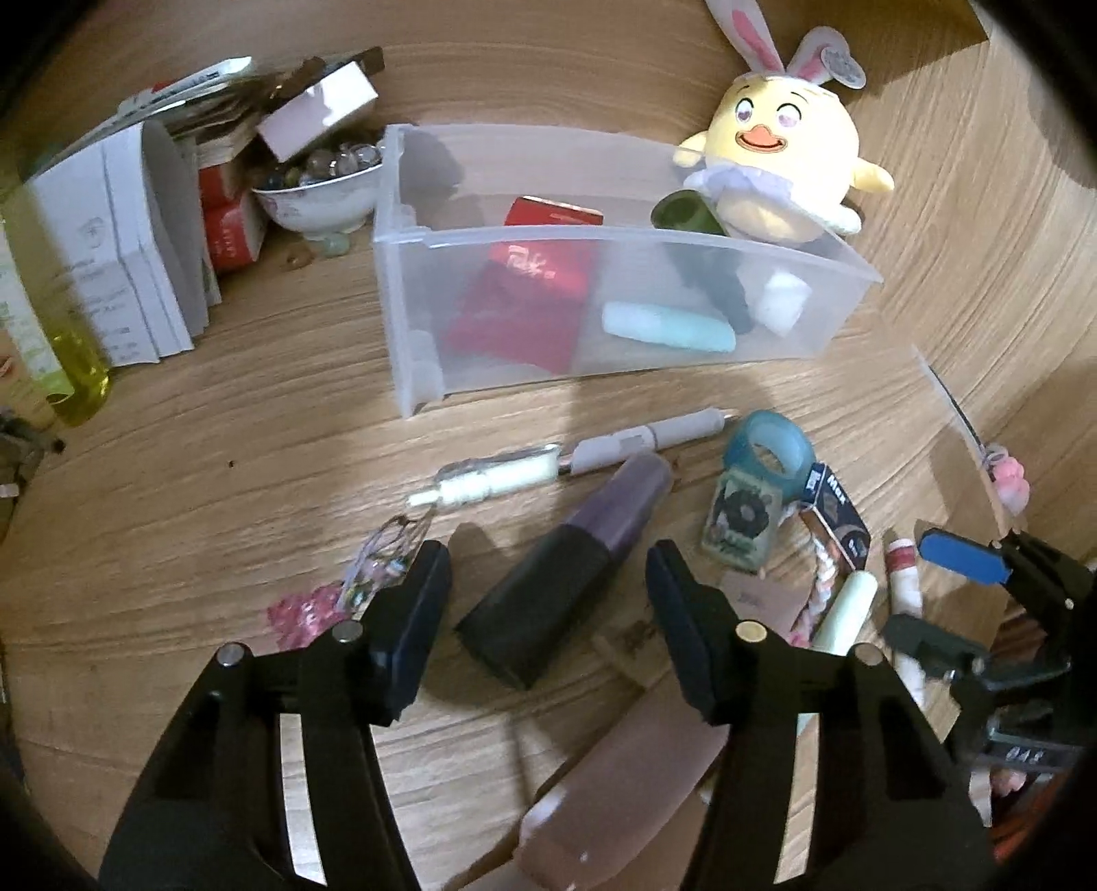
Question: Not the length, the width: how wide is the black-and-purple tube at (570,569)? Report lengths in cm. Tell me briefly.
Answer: It measures about 2.3 cm.

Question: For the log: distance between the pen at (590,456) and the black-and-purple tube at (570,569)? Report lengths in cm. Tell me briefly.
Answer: Roughly 5.2 cm in a straight line.

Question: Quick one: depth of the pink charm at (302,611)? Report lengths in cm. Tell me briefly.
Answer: Roughly 10.8 cm.

